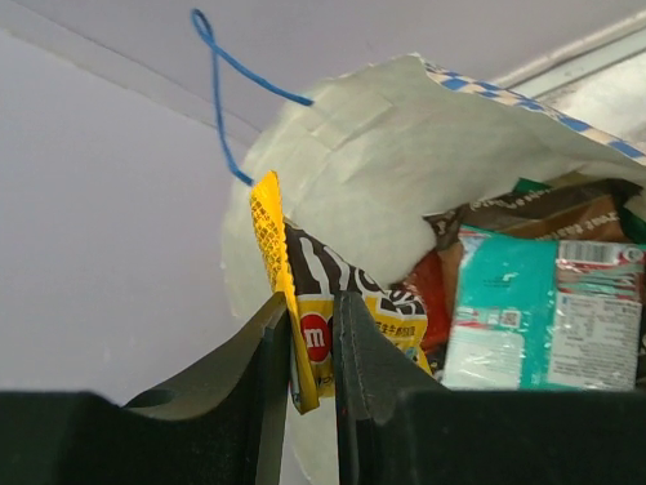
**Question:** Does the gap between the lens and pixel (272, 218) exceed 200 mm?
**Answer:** Nope.

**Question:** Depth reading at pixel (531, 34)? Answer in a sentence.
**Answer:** It's roughly 478 mm from the lens.

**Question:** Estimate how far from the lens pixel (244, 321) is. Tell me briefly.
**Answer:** About 294 mm from the camera.

